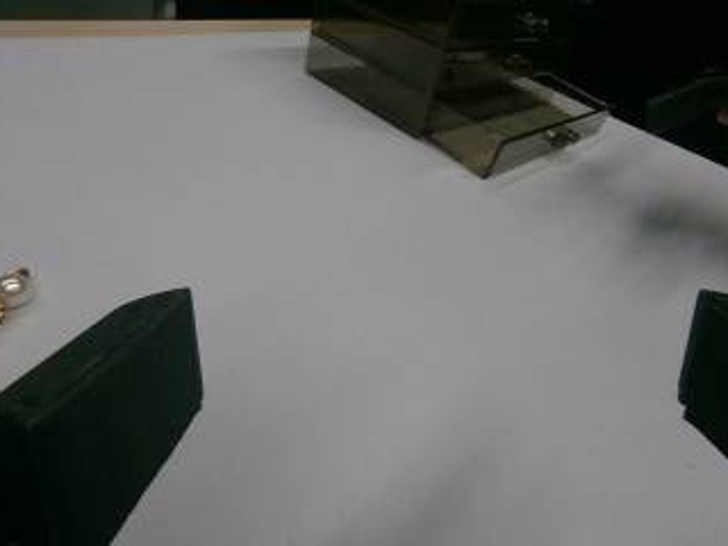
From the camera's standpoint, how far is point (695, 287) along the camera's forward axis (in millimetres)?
305

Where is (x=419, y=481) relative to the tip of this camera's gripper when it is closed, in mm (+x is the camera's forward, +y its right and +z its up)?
(57, 2, -65)

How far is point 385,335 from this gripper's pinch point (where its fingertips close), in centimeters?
10.8

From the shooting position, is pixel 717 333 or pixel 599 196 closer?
pixel 717 333

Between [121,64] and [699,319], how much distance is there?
1.302ft

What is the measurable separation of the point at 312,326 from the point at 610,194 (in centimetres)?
29.2

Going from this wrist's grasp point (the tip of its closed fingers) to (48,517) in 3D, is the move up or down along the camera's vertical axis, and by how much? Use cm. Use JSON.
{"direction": "down", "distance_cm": 2.0}

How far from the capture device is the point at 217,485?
15.6 centimetres

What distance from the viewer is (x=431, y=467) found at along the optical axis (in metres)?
0.175

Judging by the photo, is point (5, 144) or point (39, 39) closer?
point (5, 144)

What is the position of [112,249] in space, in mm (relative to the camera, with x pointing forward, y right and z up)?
(224, -110, 10)

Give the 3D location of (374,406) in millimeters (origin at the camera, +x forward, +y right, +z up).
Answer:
(190, 4, -51)

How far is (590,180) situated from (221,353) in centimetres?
33.2

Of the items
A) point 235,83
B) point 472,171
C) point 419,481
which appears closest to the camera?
point 419,481

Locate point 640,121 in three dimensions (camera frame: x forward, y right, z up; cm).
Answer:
(58.5, 34.1, 18.7)

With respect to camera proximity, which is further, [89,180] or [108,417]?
[89,180]

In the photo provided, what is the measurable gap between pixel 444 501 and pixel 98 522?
0.415ft

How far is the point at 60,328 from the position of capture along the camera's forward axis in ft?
0.614

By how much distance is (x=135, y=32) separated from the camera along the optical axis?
16.28 inches

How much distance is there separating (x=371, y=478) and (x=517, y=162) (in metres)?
0.285

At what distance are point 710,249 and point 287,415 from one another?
34.3 cm

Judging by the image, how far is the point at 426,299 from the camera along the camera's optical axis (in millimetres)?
243

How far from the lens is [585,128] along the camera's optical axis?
0.449 m

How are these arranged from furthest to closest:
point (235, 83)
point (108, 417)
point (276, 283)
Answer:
point (235, 83)
point (276, 283)
point (108, 417)

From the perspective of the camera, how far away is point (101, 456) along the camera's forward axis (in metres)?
0.066

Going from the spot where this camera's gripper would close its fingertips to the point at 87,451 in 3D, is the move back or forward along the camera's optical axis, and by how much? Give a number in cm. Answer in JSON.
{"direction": "back", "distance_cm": 4.9}

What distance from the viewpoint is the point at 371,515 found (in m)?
0.158
